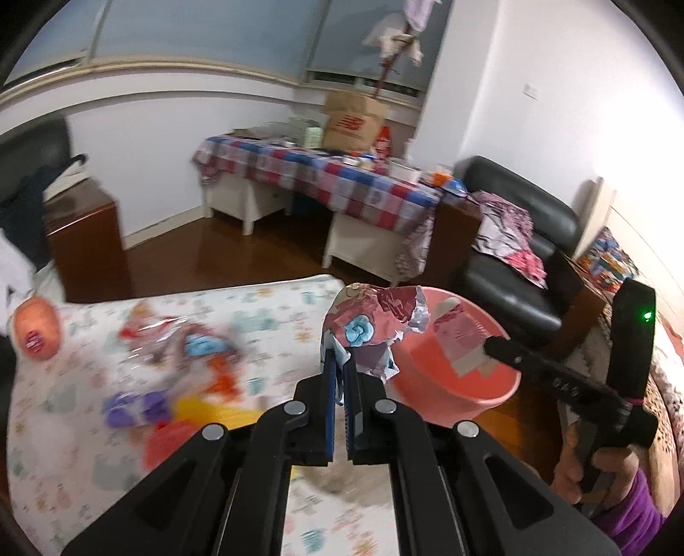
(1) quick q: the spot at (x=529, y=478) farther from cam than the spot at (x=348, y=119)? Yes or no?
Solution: No.
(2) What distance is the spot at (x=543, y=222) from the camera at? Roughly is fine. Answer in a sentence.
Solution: Along the camera's viewing axis, the spot at (x=543, y=222) is 111 cm out.
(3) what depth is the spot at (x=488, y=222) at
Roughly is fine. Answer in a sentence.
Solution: Measured from the camera, the spot at (x=488, y=222) is 110 cm away.
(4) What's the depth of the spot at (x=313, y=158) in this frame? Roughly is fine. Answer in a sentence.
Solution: Seen from the camera, the spot at (x=313, y=158) lies at a depth of 107 cm.
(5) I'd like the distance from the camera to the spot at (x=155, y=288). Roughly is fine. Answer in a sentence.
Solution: In camera coordinates, the spot at (x=155, y=288) has a depth of 95 cm.
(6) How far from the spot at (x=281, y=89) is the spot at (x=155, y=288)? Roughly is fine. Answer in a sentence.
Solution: Measured in 3D, the distance from the spot at (x=155, y=288) to the spot at (x=281, y=89) is 154 cm.
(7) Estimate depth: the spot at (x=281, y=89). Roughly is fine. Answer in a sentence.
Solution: The depth of the spot at (x=281, y=89) is 143 cm.
